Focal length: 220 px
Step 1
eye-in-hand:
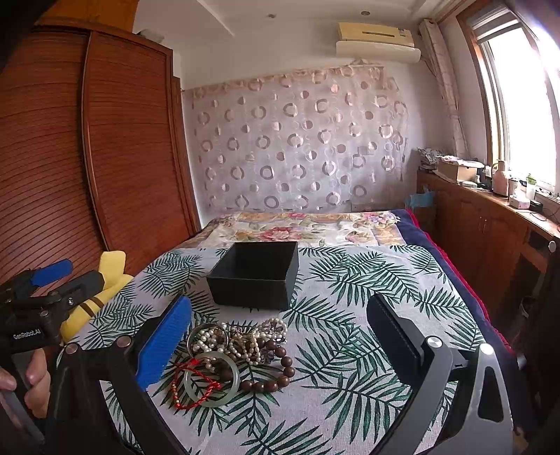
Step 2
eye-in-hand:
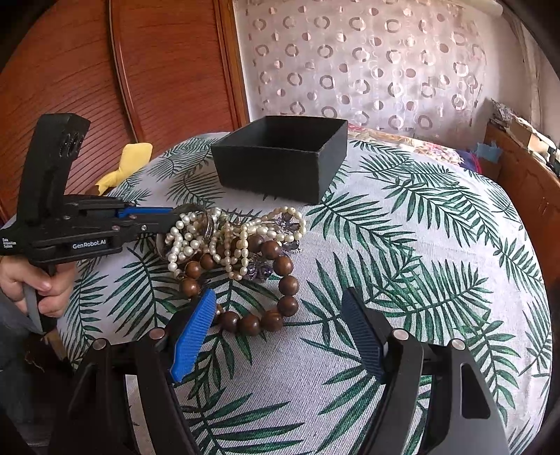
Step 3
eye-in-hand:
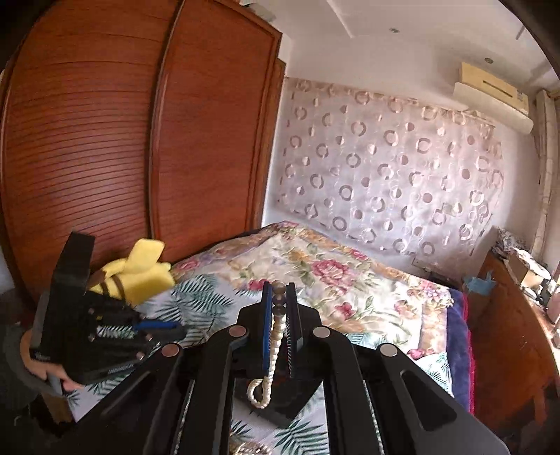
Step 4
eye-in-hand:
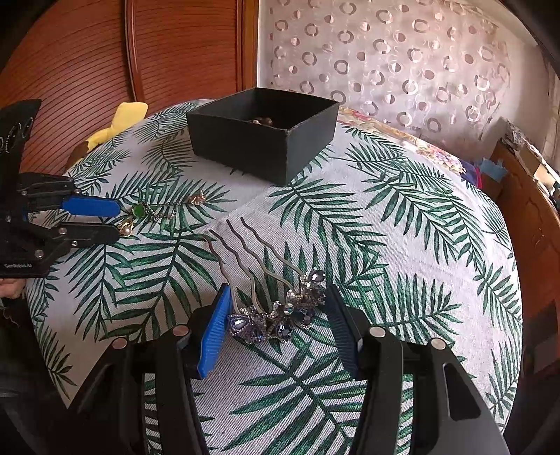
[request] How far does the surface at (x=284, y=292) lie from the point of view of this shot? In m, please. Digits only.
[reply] 0.130
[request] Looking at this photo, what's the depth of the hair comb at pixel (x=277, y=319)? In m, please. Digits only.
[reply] 0.111
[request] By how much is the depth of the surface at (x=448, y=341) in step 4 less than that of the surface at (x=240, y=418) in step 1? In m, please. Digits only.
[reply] 0.058
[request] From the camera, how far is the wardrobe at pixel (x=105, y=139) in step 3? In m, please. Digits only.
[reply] 0.550
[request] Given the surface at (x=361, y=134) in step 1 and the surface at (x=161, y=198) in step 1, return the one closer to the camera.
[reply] surface at (x=161, y=198) in step 1
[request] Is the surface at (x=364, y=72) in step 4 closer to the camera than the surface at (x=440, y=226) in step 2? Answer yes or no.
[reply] no
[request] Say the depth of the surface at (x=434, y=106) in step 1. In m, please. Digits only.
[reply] 1.505
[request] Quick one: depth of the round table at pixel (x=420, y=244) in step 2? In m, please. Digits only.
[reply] 0.158
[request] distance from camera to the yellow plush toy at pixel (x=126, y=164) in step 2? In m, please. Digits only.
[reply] 0.515
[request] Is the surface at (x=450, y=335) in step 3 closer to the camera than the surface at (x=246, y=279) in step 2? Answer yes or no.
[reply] no
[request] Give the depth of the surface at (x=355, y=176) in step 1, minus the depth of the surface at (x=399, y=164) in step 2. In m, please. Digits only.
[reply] 1.761
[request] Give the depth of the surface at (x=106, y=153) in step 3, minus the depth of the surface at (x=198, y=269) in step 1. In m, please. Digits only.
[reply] 0.119
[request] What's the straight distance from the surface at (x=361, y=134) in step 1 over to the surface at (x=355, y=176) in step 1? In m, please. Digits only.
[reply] 0.435
